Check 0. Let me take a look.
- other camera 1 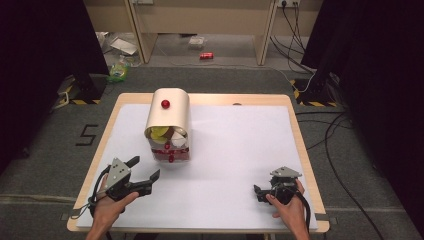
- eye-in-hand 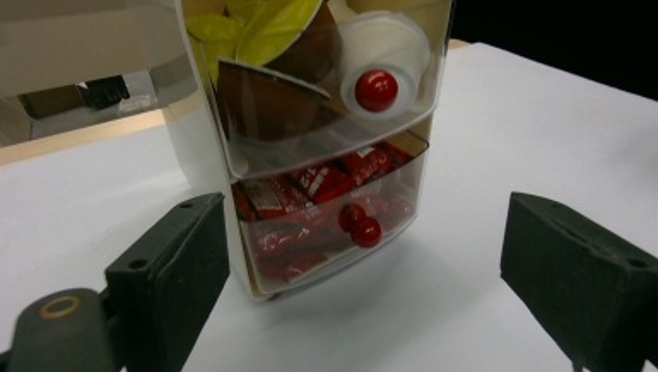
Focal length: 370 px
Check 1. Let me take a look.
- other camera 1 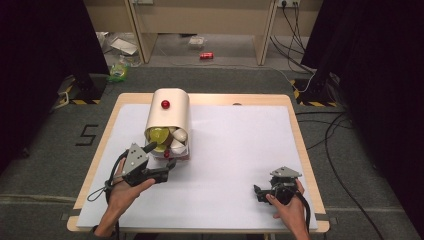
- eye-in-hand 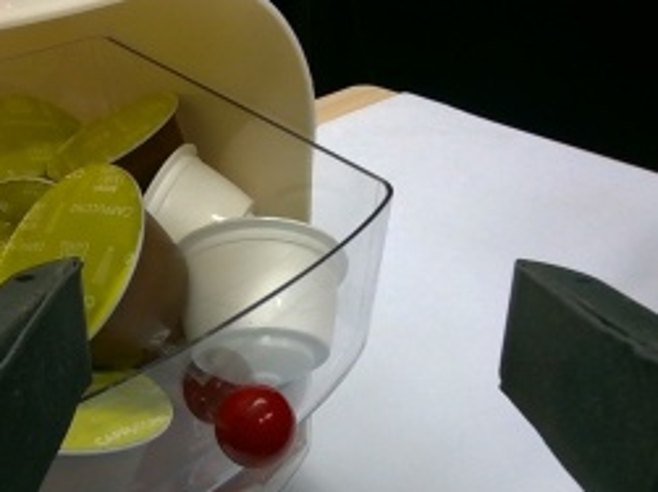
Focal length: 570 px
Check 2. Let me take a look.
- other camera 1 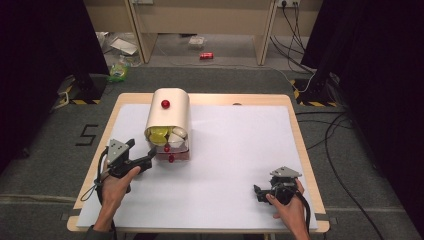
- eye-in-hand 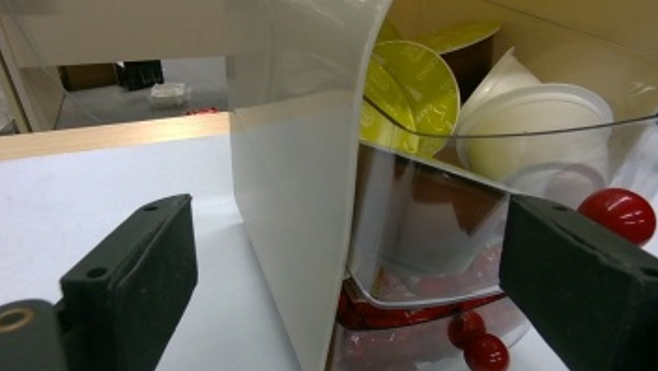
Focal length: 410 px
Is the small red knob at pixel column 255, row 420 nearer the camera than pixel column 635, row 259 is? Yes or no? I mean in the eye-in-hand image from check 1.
yes
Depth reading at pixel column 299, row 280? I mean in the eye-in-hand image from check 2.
6.6 inches
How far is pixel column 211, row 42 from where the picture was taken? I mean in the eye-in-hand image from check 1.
6.4 inches
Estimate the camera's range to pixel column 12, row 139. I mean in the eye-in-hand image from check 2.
16.0 inches
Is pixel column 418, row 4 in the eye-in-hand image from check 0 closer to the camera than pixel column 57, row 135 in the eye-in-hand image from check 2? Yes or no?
yes
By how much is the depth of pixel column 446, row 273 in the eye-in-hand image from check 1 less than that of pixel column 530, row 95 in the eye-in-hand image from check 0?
2.9 inches
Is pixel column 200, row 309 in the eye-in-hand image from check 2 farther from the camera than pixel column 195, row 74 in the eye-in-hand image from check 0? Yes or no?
yes
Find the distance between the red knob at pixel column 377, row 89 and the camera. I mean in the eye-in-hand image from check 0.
5.6 inches
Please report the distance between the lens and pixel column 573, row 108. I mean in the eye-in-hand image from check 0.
16.5 inches
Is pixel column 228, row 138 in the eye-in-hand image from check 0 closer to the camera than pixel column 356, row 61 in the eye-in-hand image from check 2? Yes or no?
no
